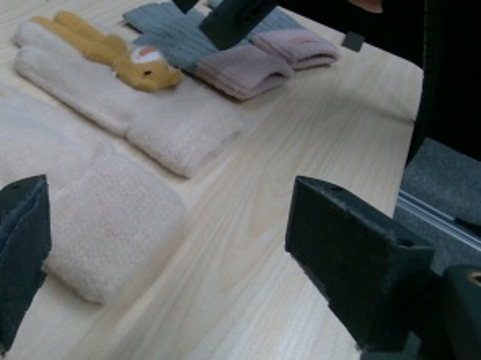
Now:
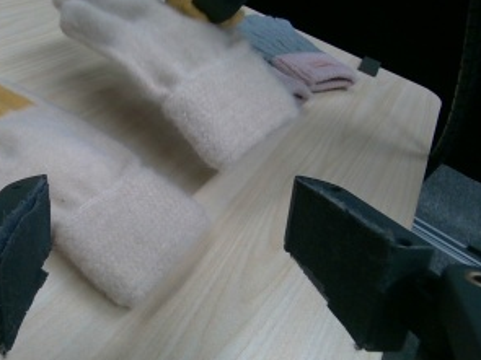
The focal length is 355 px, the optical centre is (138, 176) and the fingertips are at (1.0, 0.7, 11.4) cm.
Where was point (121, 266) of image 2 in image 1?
[90, 260]
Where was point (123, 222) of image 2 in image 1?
[93, 214]
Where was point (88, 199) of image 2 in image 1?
[56, 192]
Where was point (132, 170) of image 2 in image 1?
[104, 159]
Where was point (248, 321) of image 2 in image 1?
[227, 310]
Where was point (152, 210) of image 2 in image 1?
[124, 200]
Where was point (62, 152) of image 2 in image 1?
[27, 143]
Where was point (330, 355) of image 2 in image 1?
[311, 341]
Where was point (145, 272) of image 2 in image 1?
[117, 266]
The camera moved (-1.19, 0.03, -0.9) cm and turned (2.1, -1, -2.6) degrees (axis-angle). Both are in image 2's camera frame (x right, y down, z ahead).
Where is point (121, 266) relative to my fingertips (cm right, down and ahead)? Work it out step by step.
Same point in image 1: (90, 260)
Lens distortion: small
Without the rotation = (90, 260) rotated by (-2.1, 1, 2.6) degrees = (92, 272)
Parallax in x = 92 - 121 = -29 px
Pixels from centre = 92 - 138 = -46 px
Depth = (focal length × move right - pixels from centre × move ahead) / parallax = (355 × (-1.19) - (-46) × (-0.9)) / (-29) = (-422.45 - 41.4) / (-29) = -463.85 / (-29) = 16.0 cm
Right of the camera = (x - centre x) × depth / focal length = (121 - 138) × 16.0 / 355 = -0.8 cm
Down from the camera = (y - centre y) × depth / focal length = (266 - 176) × 16.0 / 355 = 4.1 cm
From the fingertips = (right, down, depth) - fingertips = (-0.8, 4.1, 16.0) - (1.0, 0.7, 11.4) = (-1.8, 3.4, 4.6) cm
If I closed now, would that point be between the fingertips? no
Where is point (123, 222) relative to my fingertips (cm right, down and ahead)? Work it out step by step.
Same point in image 1: (93, 214)
Lens distortion: small
Without the rotation = (93, 214) rotated by (-2.1, 1, 2.6) degrees = (97, 225)
Parallax in x = 97 - 123 = -26 px
Pixels from centre = 97 - 138 = -41 px
Depth = (focal length × move right - pixels from centre × move ahead) / parallax = (355 × (-1.19) - (-41) × (-0.9)) / (-26) = (-422.45 - 36.9) / (-26) = -459.35 / (-26) = 17.7 cm
Right of the camera = (x - centre x) × depth / focal length = (123 - 138) × 17.7 / 355 = -0.7 cm
Down from the camera = (y - centre y) × depth / focal length = (222 - 176) × 17.7 / 355 = 2.3 cm
From the fingertips = (right, down, depth) - fingertips = (-0.7, 2.3, 17.7) - (1.0, 0.7, 11.4) = (-1.7, 1.6, 6.3) cm
If I closed now, would that point be between the fingertips? no
